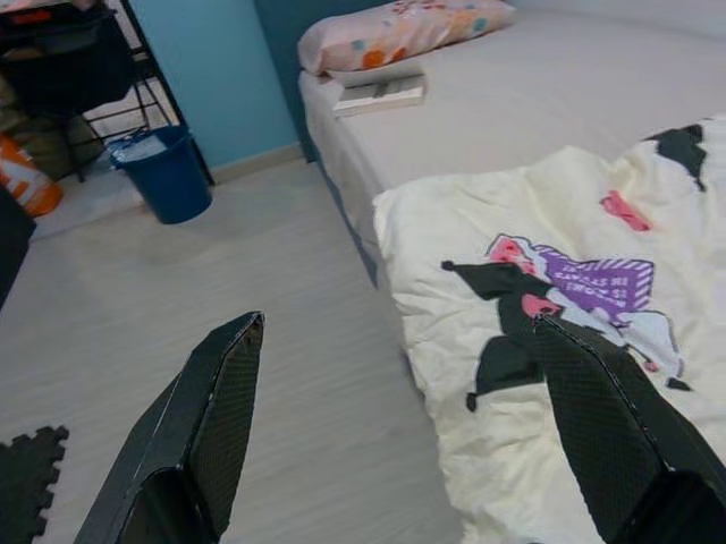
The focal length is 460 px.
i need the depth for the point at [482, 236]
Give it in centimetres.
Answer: Approximately 56.0 cm.
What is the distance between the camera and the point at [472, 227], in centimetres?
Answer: Close to 57.0 cm.
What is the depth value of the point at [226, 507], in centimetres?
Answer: Around 8.1 cm.
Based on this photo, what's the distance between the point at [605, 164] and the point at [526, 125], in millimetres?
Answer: 233 mm or so.
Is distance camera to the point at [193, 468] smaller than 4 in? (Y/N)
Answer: Y
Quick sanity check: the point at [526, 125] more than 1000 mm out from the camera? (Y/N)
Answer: N
